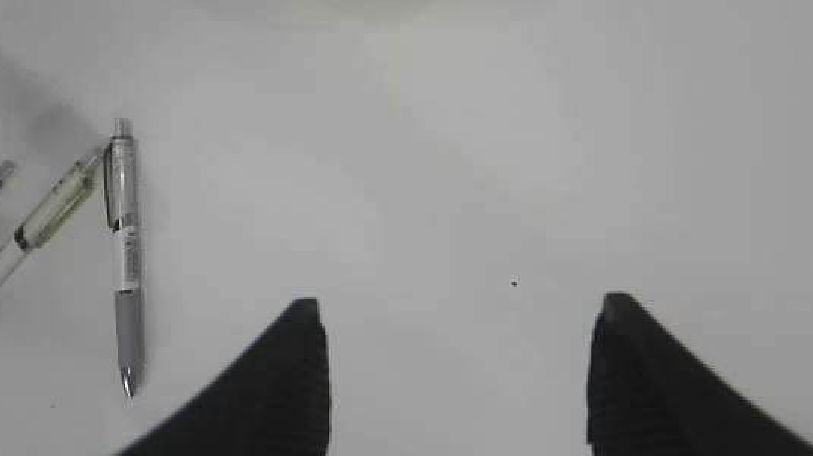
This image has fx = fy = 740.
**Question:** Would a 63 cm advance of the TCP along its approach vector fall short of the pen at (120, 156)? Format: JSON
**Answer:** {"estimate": false}

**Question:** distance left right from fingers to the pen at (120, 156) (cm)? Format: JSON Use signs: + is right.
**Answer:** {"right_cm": -18}

